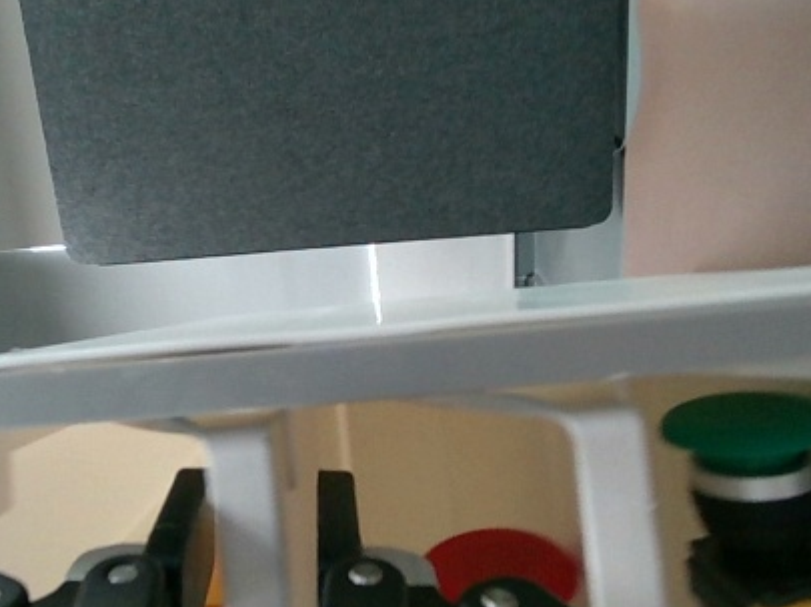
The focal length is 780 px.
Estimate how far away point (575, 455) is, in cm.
13.9
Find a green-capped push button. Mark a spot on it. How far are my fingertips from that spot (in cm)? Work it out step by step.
Where the fingertips would meet: at (259, 542), depth: about 16.4 cm
Green-capped push button: at (749, 431), depth: about 18.4 cm
Forward = object depth - fingertip depth = 18.4 - 16.4 = 2.0 cm
Right of the fingertips: about 11.5 cm
Down from the fingertips: about -1.9 cm
Total distance = sqrt(forward^2 + right^2 + down^2) = sqrt(2.0^2 + 11.5^2 + (-1.9)^2) = 11.8 cm
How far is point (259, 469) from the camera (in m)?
0.138
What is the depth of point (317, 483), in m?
0.168
